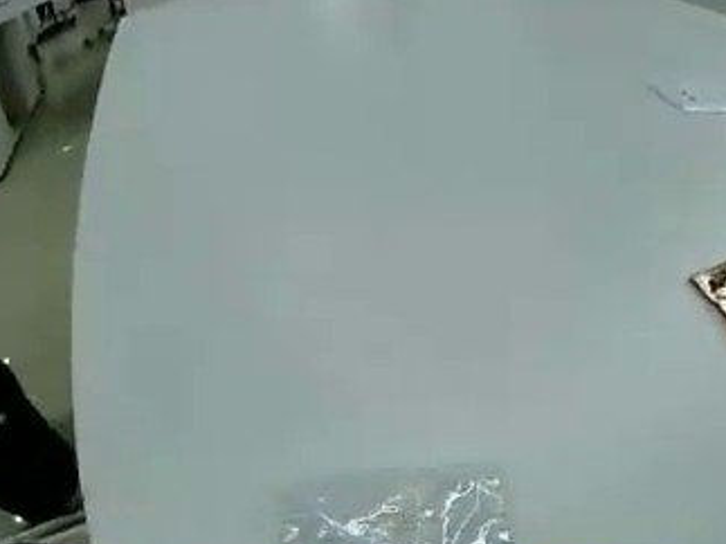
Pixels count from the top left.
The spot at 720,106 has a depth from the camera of 13.4 in.
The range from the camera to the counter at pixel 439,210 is 8.1 in.
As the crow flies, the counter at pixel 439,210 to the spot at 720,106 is 14.2 in.
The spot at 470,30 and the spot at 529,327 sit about 13.8 in from each other.
